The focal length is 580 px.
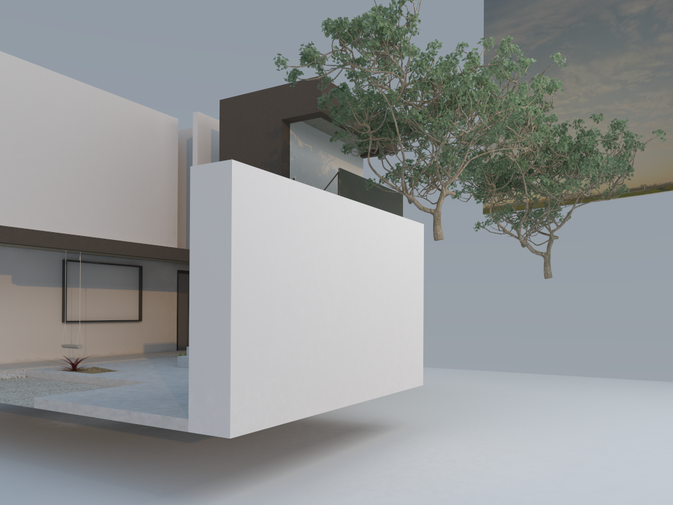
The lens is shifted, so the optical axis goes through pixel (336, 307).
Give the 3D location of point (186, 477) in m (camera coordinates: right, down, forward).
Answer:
(-1.54, 1.75, 5.96)

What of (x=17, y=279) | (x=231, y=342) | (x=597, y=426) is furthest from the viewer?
(x=17, y=279)

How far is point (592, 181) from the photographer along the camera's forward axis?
16.0 metres

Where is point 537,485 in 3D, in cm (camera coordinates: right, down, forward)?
(199, 177, 577)

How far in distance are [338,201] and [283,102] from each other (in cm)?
676

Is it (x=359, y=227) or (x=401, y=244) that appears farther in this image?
(x=401, y=244)

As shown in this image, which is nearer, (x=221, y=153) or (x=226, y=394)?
(x=226, y=394)

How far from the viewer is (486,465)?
6.51 m

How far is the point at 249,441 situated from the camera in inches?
300

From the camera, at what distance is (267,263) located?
5.33m

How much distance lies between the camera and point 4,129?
10.8 metres

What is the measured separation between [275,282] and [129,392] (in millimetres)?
2612

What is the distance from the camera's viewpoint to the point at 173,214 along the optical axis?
14407 mm

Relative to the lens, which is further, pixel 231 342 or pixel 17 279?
pixel 17 279

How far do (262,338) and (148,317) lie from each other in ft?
30.4

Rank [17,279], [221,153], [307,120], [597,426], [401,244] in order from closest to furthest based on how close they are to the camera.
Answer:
1. [401,244]
2. [597,426]
3. [17,279]
4. [307,120]
5. [221,153]

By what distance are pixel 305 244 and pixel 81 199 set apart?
826 cm

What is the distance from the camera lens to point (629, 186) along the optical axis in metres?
19.0

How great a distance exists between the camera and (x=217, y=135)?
14567mm

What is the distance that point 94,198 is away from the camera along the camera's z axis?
12.5 m

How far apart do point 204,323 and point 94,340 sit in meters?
8.47

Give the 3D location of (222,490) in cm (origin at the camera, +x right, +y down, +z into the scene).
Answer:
(-109, 175, 556)

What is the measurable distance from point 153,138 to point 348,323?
9508mm
